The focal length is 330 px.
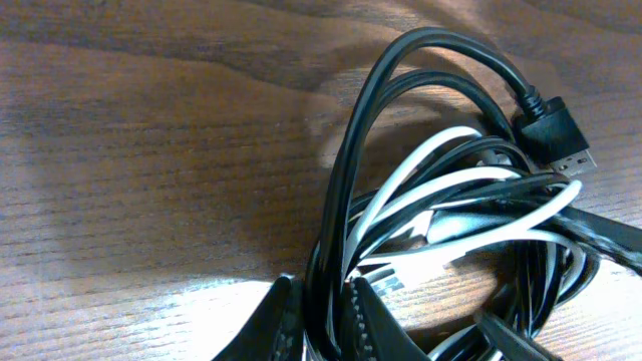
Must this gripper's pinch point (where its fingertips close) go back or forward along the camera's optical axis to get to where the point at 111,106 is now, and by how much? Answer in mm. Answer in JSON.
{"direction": "back", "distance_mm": 20}

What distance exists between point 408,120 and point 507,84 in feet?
0.121

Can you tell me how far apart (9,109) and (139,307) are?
0.058 metres

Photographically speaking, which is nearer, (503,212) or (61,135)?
(61,135)

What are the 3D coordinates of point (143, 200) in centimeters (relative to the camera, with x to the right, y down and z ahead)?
(-4.6, 0.5, 8.4)

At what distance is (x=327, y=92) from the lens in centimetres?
9.0

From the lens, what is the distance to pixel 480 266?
4.97 inches

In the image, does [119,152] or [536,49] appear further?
[536,49]

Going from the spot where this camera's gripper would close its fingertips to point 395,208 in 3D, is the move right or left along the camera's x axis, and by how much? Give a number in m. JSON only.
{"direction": "right", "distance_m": 0.020}

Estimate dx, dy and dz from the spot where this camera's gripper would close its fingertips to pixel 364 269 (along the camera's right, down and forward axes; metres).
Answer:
(0.014, -0.006, 0.005)

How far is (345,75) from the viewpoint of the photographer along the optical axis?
90 millimetres

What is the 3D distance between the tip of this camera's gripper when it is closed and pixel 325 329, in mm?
11

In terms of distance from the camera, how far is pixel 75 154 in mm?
76

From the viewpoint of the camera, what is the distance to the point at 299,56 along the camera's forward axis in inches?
3.35

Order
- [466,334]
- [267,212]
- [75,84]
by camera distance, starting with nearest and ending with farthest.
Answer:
1. [75,84]
2. [267,212]
3. [466,334]

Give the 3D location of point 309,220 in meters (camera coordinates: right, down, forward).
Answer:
(-0.004, 0.012, 0.100)

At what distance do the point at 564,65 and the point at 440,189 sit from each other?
0.233ft

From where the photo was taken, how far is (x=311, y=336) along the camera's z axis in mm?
88

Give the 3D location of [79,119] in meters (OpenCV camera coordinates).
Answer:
(-0.056, -0.014, 0.074)

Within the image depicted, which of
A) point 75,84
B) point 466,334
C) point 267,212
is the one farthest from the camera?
point 466,334

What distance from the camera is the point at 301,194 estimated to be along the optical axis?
97 mm

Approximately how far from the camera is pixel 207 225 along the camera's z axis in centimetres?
9.1

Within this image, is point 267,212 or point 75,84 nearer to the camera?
point 75,84

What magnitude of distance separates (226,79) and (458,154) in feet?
0.222

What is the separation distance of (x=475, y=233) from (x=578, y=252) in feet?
0.143

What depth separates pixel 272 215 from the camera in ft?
0.316

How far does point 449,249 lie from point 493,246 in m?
0.041
